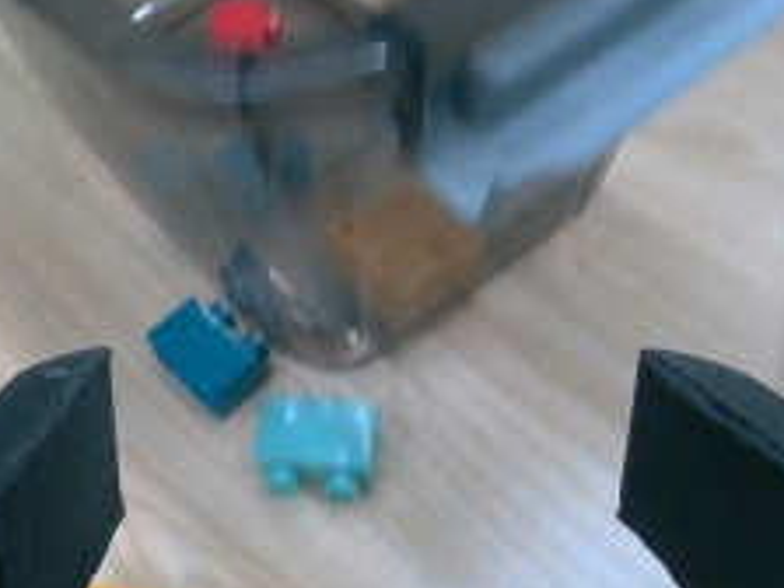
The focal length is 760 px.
<question>real length of the dark blue brick near (208,351), in millimetres?</question>
<answer>Somewhere around 34 millimeters.</answer>
<question>Width of the dark blue brick near (208,351) please. (in millimetres)</question>
<answer>22 millimeters or so.</answer>
<question>Before I do anything, I need to know how wide the light teal brick near (320,442) is. (in millimetres)</question>
<answer>I'd say 31 millimeters.</answer>
<question>Give an estimate of the distance between the light teal brick near (320,442) and the dark blue brick near (208,351). (in millimetres)</question>
<answer>That's roughly 44 millimeters.</answer>
